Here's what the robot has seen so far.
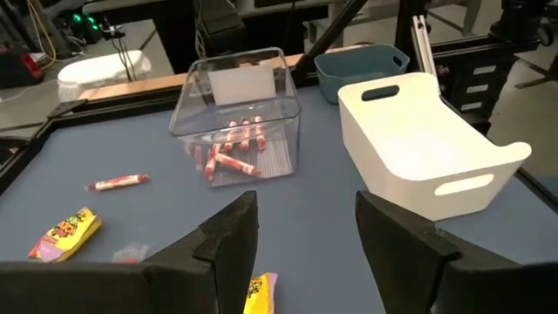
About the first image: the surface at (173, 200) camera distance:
38 centimeters
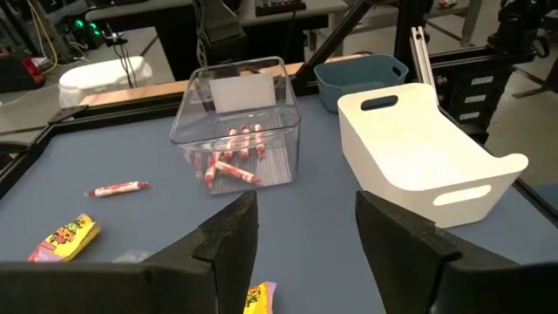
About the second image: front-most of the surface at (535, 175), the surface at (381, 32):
the surface at (535, 175)
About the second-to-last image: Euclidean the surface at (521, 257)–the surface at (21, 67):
430 centimeters
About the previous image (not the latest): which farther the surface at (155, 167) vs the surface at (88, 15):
the surface at (88, 15)
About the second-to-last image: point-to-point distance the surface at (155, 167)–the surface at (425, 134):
41 centimeters
